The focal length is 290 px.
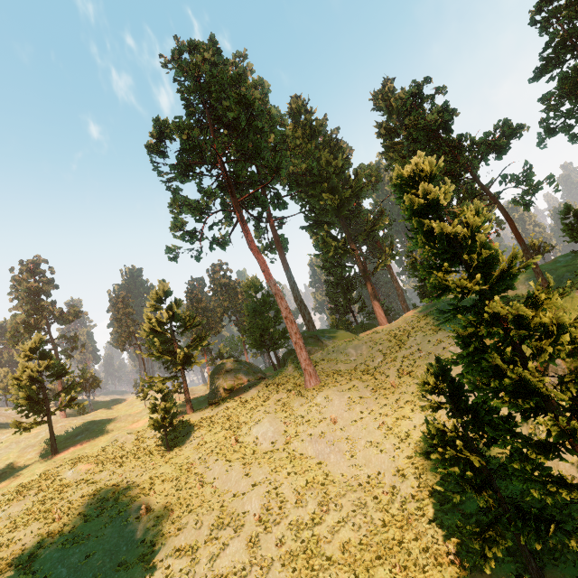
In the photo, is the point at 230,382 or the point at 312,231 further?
the point at 312,231

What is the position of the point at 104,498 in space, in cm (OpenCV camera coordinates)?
(-1381, 1563, 2161)

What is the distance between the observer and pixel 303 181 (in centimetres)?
5434

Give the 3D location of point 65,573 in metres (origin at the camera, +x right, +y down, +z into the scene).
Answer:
(-12.75, 16.25, 16.48)

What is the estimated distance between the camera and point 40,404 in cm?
3425

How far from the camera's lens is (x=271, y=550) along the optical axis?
15.9 meters

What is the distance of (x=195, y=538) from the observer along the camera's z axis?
17.2 m

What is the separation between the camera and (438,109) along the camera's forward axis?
2683 cm

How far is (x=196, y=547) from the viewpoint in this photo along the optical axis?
16.6 meters

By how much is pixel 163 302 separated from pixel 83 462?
17.7 metres

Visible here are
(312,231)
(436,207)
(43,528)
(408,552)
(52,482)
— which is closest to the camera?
(436,207)

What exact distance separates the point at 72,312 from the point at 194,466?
176 feet

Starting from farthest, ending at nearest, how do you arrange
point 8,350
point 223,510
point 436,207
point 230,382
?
point 8,350 > point 230,382 > point 223,510 > point 436,207

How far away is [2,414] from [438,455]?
286 feet

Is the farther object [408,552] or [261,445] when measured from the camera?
[261,445]

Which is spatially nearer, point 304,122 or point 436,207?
point 436,207

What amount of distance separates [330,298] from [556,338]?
5749cm

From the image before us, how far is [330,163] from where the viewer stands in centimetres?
5191

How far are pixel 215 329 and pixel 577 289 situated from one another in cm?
5890

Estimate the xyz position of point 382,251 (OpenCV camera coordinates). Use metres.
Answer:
(20.70, -8.30, 64.00)

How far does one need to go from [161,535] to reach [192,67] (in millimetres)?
46147

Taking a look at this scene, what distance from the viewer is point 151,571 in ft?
53.1

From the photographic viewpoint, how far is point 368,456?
20406 millimetres
